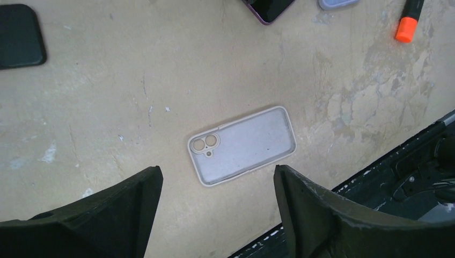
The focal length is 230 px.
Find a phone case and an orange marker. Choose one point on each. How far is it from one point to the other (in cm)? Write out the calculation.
Phone case: at (251, 142), depth ≈ 33.6 cm
Orange marker: at (408, 31), depth ≈ 36.5 cm
Difference in the image plane ≈ 30.8 cm
Depth difference = 36.5 − 33.6 = 2.9 cm
Distance = √(difference in the image plane² + depth difference²) = √(30.8² + 2.9²) = 30.9 cm
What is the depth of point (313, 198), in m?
0.09
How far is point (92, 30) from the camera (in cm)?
29.0
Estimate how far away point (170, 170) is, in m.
0.32
